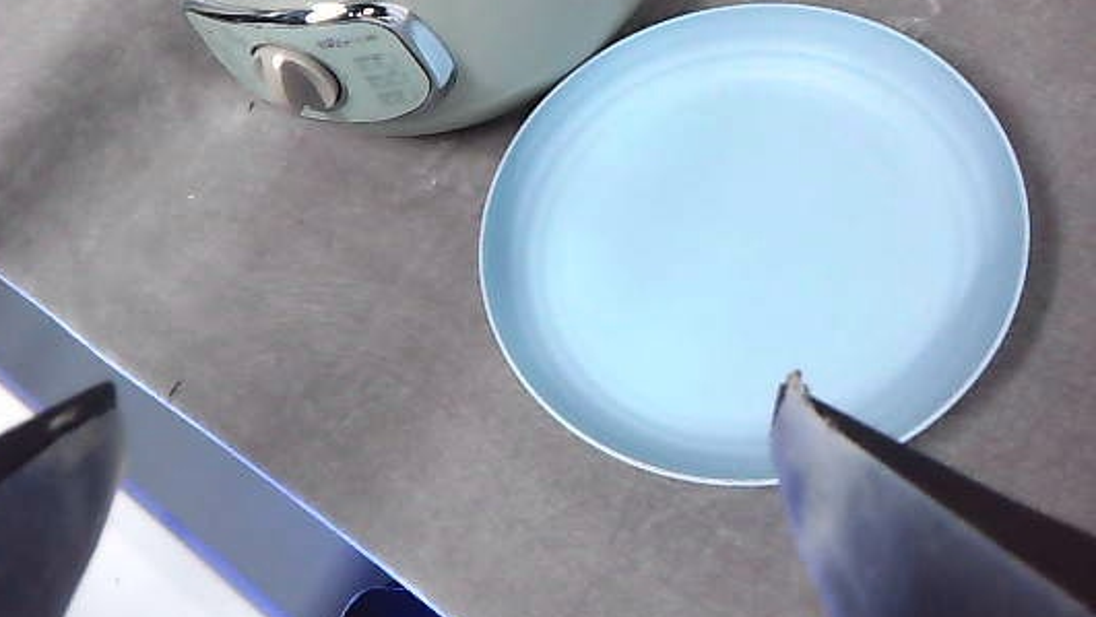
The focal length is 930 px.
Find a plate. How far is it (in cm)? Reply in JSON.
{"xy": [762, 190], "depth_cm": 37.8}
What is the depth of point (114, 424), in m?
0.126
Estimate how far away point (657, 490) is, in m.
0.350
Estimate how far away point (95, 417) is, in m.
0.117
